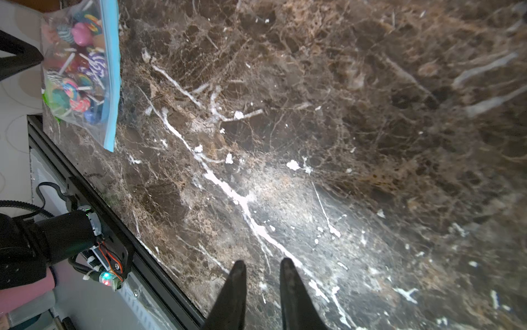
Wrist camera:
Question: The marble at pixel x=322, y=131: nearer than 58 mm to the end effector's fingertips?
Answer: nope

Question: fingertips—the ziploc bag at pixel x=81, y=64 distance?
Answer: It's 300 mm.

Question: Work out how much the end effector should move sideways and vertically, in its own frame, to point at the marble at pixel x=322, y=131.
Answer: To center the marble at pixel x=322, y=131 on the tool axis, the gripper moves 43 mm to the right and 48 mm up.

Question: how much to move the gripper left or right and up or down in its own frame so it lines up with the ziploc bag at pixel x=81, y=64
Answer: The gripper should go 221 mm to the left and 88 mm up.

